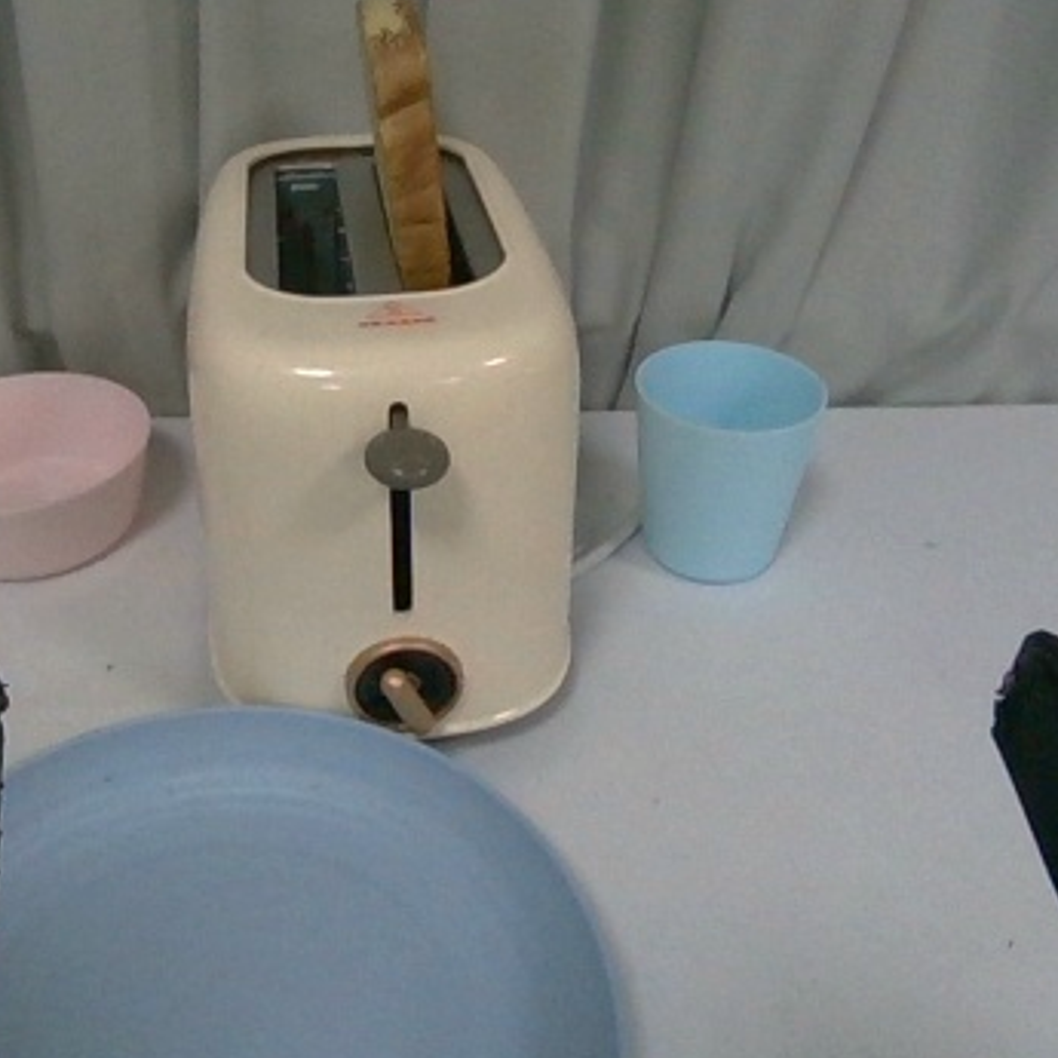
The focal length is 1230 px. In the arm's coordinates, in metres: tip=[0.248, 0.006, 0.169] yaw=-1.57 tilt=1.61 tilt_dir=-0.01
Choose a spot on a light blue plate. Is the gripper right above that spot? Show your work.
Light blue plate: pixel (265, 912)
Where the gripper would land: below the image
Offset right in the image ≈ -0.042 m
Offset up in the image ≈ 0.179 m
Image right, in the arm's axes = (cos(yaw), sin(yaw)) = (cos(-1.57), sin(-1.57)) = (0.001, -1.000)
Image up, in the arm's axes = (-sin(yaw), cos(yaw)) = (1.000, 0.001)
Move = offset right × image right + offset up × image up = -0.042 × (0.001, -1.000) + 0.179 × (1.000, 0.001) = (0.179, 0.042) m
Target = tip + move = (0.248, 0.006) + (0.179, 0.042) = (0.427, 0.048) m
Length of the move = √(0.179² + 0.042²) = 0.184 m
Lined up (within 0.02 m)? 0.184 ≥ 0.02, so no
